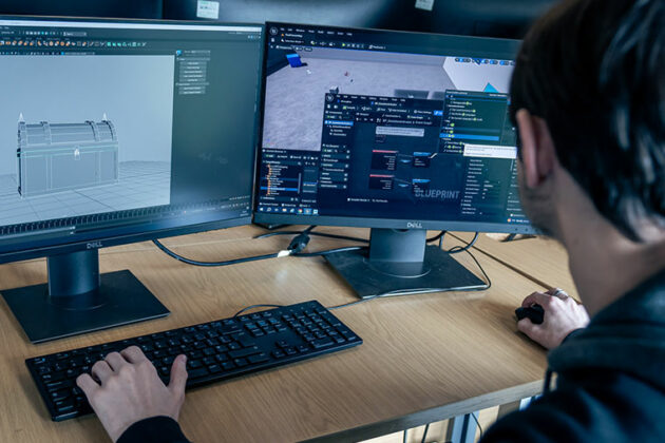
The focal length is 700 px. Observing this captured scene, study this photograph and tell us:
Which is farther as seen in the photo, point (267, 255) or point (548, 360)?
point (267, 255)

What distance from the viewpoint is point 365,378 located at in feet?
3.61

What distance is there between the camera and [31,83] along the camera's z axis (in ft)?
3.41

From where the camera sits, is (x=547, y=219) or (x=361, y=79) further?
(x=361, y=79)

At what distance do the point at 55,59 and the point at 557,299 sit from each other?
3.15ft

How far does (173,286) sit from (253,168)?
0.27m

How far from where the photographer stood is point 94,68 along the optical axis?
3.57ft

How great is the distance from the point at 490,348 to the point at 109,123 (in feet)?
2.44

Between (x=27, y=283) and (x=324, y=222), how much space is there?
0.57 meters

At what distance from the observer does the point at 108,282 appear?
1317 mm

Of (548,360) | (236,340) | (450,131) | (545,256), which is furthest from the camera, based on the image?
(545,256)

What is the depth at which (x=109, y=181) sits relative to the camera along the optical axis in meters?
1.16

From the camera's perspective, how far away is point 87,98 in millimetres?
1097

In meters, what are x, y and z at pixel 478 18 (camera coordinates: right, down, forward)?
(0.37, -0.52, 1.78)

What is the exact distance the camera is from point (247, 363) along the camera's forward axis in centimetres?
108

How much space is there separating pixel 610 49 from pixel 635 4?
46 mm

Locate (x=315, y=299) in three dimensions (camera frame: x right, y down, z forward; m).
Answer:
(-0.03, 0.15, 1.34)

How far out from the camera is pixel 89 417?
3.14 ft

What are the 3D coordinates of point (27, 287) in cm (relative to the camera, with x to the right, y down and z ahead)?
(-55, 12, 127)

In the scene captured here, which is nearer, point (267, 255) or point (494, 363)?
point (494, 363)

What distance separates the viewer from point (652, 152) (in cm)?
66

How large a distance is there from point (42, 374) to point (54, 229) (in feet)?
0.83

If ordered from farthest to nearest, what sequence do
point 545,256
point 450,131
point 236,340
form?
point 545,256 > point 450,131 > point 236,340
